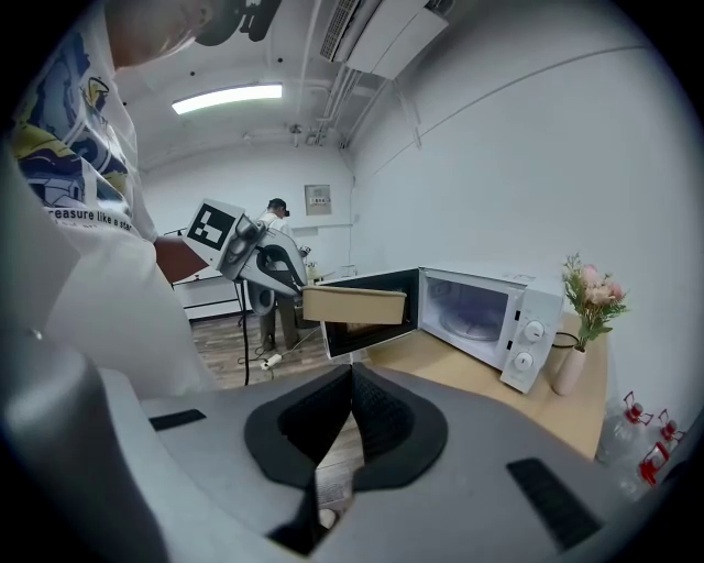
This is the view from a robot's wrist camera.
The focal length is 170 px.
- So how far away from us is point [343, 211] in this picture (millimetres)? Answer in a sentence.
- Point [343, 211] appears at a camera distance of 2879mm.
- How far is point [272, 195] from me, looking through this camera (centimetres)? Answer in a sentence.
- From where the picture was taken, point [272, 195] is about 240.1cm away.
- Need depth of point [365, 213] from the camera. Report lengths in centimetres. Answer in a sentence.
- The distance between the lens and point [365, 213] is 249.4cm.
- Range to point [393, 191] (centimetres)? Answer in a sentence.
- Point [393, 191] appears at a camera distance of 180.3cm.
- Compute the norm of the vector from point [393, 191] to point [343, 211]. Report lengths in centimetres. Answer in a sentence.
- The straight-line distance between point [393, 191] and point [343, 211] is 126.8cm.
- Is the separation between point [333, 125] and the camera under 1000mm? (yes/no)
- No
